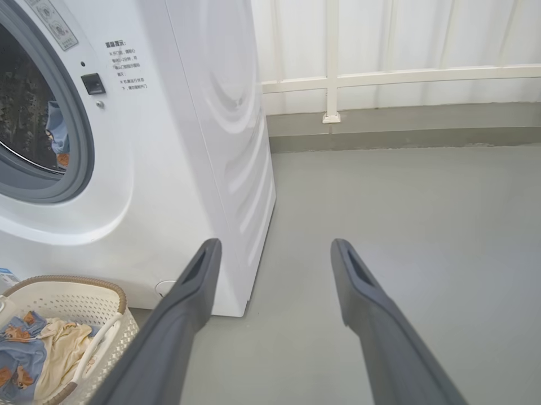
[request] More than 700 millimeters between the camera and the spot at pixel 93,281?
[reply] no
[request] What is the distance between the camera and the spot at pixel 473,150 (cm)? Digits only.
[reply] 89.0
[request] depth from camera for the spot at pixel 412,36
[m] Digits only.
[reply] 0.889
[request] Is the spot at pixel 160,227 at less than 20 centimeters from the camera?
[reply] no
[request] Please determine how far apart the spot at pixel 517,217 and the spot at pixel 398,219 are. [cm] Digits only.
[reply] 26.3
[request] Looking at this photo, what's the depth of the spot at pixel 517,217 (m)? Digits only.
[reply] 0.633
